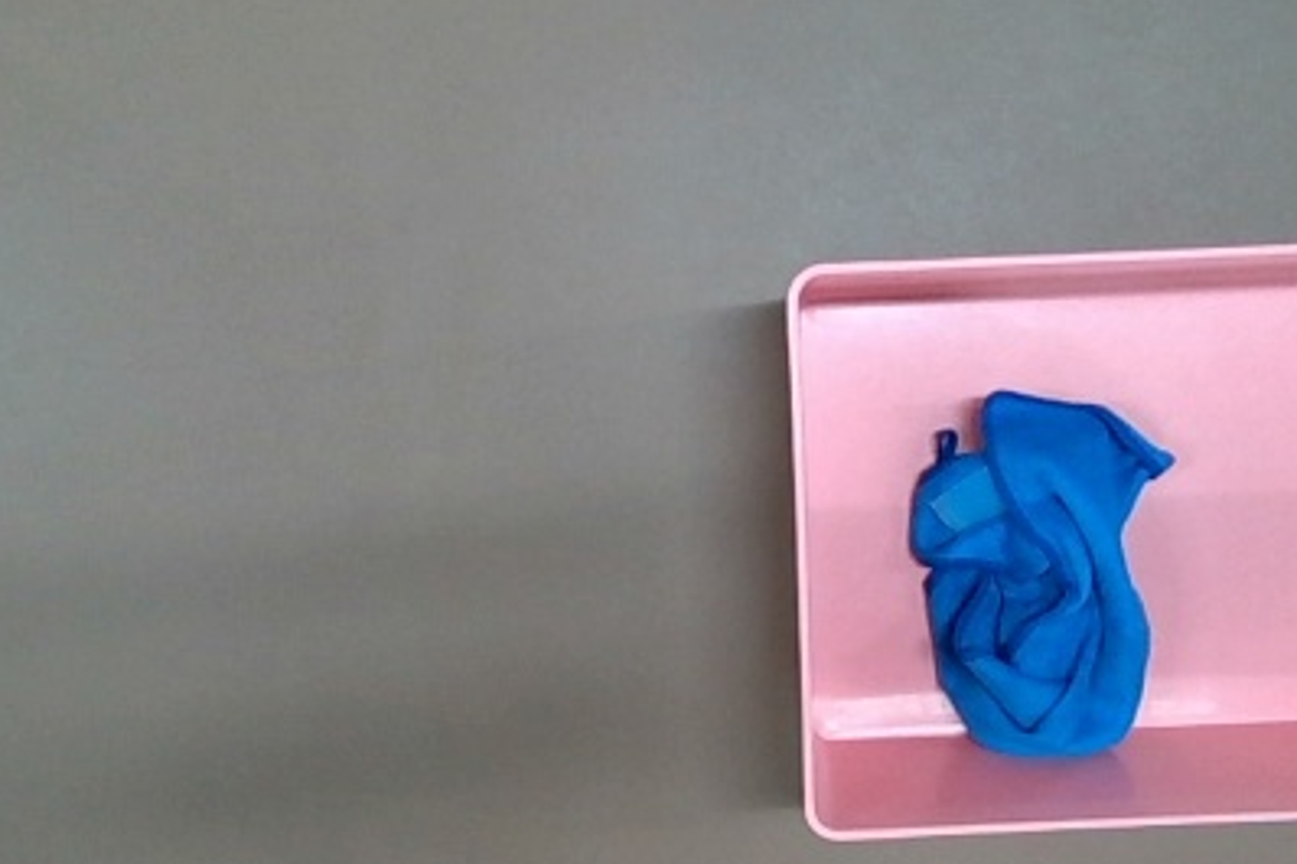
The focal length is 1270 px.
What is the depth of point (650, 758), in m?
0.635
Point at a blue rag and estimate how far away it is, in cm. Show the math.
Location: (1041, 627)
Endpoints: (1010, 750), (1051, 404)
Span in the image = sqrt((1051 - 1010)**2 + (750 - 404)**2) = 348 px
True span ~ 16.5 cm
Depth = focal length * true span / span in the image = 1270 * 16.5 / 348 = 60.2 cm
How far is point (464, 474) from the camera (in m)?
0.612
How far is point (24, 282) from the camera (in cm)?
60.1
